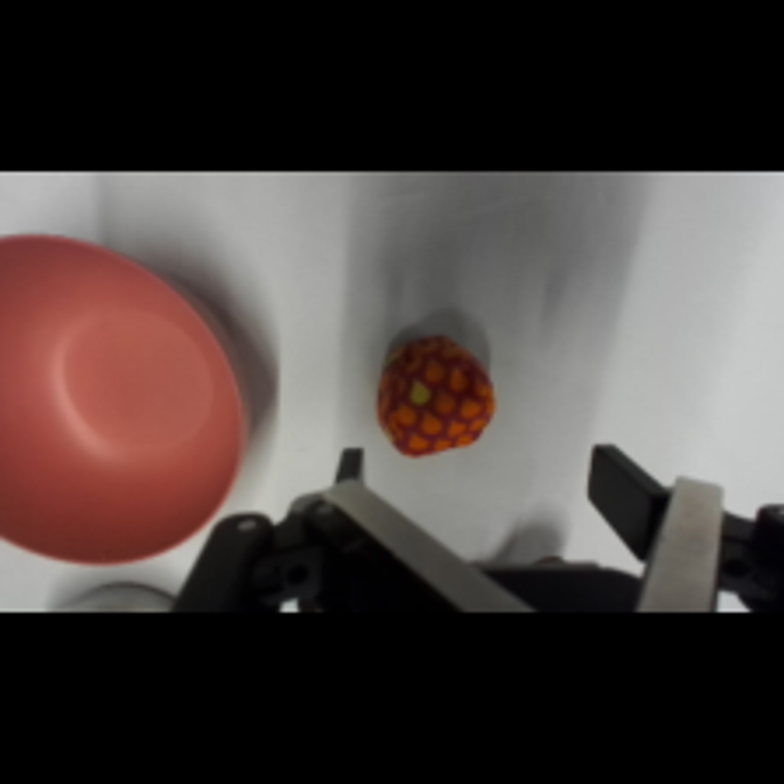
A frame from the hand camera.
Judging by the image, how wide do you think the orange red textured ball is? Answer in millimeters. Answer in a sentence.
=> Side to side, the width of the orange red textured ball is about 57 mm.
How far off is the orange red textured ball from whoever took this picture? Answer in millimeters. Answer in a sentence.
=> From the look of it, the orange red textured ball is 208 mm from the camera.
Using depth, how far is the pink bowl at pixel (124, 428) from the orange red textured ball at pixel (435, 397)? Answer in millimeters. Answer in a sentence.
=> The 3D distance between the pink bowl at pixel (124, 428) and the orange red textured ball at pixel (435, 397) comes to 203 mm.
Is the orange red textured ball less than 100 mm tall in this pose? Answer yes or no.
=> Yes
